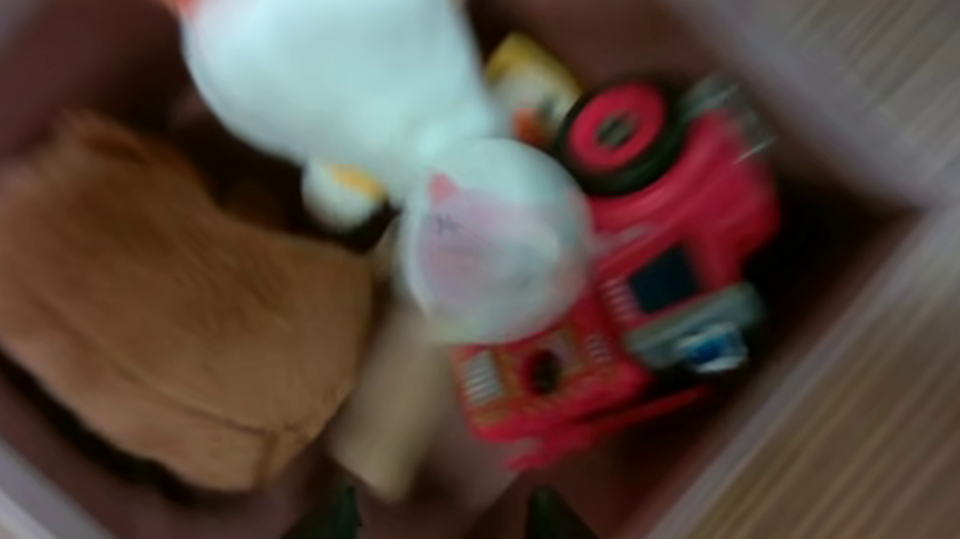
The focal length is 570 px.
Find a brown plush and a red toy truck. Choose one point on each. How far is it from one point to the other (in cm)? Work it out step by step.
Brown plush: at (178, 316), depth ≈ 13.5 cm
Red toy truck: at (651, 152), depth ≈ 13.5 cm
Gap across the image ≈ 12.0 cm
Depth gap = 13.5 − 13.5 = 0.0 cm
Total distance = √(gap across the image² + depth gap²) = √(12.0² + 0.0²) = 12.0 cm
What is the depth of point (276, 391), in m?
0.149
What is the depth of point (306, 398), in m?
0.156
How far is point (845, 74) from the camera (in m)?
0.218
